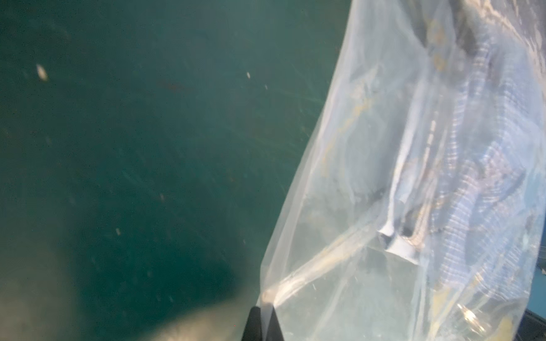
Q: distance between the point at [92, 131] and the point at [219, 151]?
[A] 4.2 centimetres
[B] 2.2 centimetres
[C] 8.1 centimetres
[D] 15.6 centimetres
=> A
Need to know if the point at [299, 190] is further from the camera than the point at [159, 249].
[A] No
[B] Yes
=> B
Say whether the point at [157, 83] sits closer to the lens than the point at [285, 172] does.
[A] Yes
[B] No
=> A
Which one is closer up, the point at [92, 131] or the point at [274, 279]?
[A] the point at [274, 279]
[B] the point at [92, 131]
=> B
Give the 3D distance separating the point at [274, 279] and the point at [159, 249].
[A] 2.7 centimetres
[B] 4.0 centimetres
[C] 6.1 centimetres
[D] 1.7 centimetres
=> C
